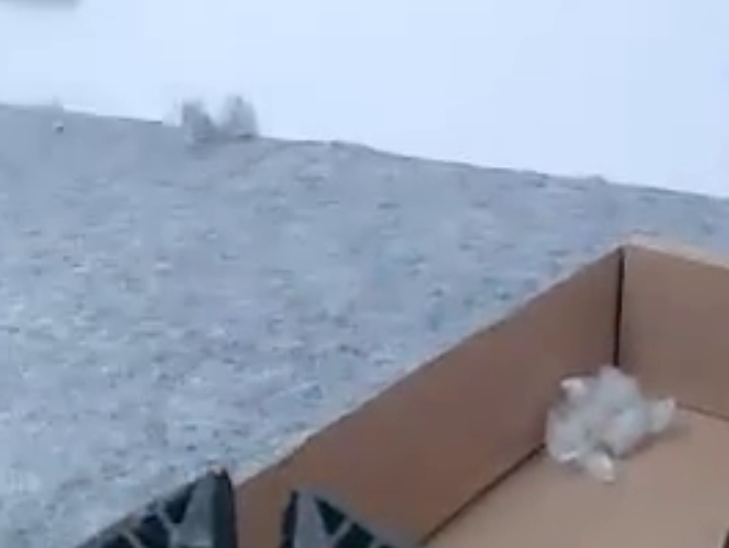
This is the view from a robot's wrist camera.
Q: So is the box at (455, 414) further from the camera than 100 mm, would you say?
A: yes
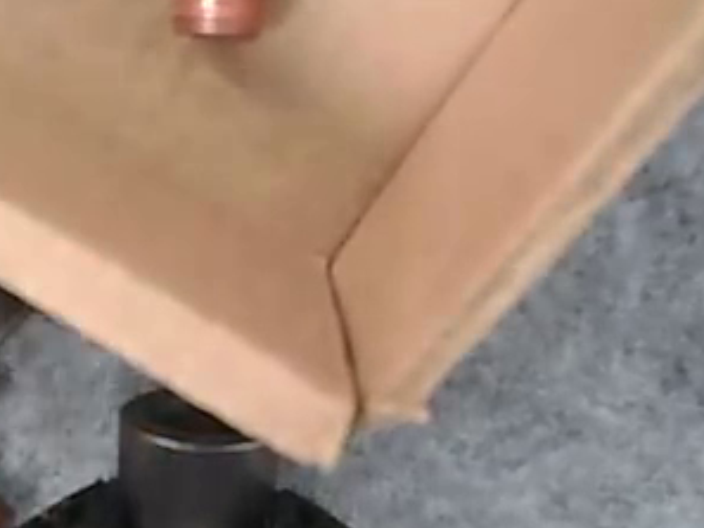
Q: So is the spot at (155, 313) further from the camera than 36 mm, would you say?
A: yes
